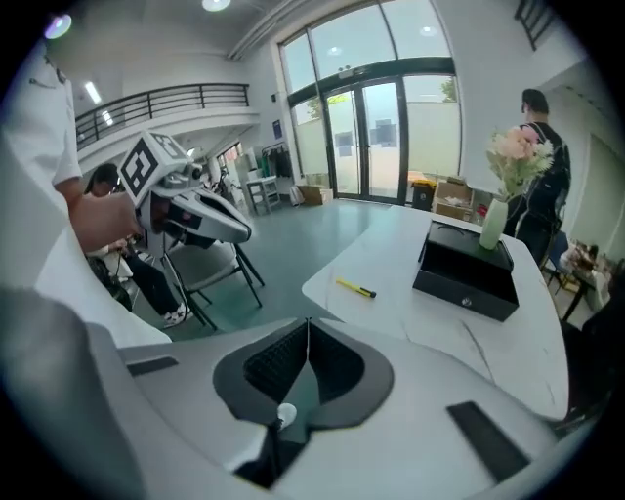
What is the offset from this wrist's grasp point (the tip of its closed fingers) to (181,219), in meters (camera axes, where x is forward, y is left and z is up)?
(0.026, 0.140, 0.083)

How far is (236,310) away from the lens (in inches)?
46.03

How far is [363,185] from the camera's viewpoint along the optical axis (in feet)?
9.861

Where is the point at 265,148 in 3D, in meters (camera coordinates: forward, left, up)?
(3.535, 1.276, 2.686)

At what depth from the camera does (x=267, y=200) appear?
3.219 m

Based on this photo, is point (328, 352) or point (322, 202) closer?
point (328, 352)

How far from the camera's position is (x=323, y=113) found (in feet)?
8.491

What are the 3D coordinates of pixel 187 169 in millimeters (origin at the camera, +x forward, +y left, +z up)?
(151, 168, 104)

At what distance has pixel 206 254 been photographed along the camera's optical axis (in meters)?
0.735

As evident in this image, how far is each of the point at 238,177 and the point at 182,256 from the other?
4.329m

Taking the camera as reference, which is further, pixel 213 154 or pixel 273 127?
pixel 213 154

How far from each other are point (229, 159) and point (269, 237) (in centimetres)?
440.2

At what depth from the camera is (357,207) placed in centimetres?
291.7

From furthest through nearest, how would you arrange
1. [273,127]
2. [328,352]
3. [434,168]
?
[273,127], [434,168], [328,352]

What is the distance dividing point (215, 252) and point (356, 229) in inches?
74.04

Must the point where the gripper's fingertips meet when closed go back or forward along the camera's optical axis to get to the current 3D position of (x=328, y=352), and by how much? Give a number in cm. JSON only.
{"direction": "back", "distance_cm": 2.4}

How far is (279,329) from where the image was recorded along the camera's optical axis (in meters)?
0.088

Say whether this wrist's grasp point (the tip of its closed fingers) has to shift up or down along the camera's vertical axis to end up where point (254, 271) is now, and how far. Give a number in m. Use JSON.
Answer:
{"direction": "down", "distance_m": 0.184}

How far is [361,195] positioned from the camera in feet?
10.366

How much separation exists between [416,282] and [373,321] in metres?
0.136

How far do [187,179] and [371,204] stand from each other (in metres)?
3.267

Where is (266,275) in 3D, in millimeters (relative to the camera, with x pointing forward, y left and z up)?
(1543, 492, -328)

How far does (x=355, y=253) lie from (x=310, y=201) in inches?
129.26

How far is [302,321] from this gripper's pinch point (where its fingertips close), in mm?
6

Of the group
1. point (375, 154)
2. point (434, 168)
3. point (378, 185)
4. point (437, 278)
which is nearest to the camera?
point (437, 278)

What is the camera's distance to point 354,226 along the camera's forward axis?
2.254m

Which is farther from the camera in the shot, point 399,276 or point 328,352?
point 399,276
